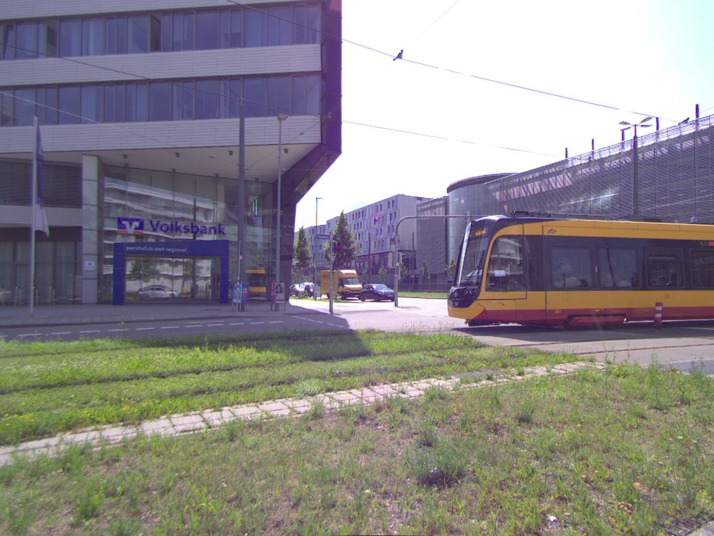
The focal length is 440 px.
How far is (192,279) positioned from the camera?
34.1m

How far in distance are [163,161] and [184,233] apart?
7.35 metres

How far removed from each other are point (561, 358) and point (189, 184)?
28.2m

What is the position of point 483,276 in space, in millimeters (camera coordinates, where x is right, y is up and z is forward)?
(3830, -253, 13091)

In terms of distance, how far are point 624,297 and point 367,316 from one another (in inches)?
351

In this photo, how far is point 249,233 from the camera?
3243cm

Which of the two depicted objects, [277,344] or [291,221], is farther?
[291,221]

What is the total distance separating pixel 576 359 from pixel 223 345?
6.66 m

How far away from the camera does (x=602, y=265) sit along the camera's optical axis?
520 inches

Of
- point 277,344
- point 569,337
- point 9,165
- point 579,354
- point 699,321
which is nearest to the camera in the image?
point 579,354

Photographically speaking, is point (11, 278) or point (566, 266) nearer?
point (566, 266)

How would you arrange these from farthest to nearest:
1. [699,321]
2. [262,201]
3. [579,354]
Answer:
1. [262,201]
2. [699,321]
3. [579,354]

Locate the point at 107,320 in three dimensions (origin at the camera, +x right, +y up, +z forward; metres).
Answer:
(-8.34, -1.69, 15.20)

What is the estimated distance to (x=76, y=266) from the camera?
1135 inches

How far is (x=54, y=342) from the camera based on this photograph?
31.1 feet

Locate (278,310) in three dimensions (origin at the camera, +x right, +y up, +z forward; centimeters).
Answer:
(-332, -175, 1895)

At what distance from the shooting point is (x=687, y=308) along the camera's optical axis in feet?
45.4

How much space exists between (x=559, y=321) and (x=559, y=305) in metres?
0.59

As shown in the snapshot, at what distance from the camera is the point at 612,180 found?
225 ft

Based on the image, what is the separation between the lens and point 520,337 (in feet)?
34.3

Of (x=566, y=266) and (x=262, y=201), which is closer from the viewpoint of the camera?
(x=566, y=266)

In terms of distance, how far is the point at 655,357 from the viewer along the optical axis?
774 centimetres

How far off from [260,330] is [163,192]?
21.7 meters
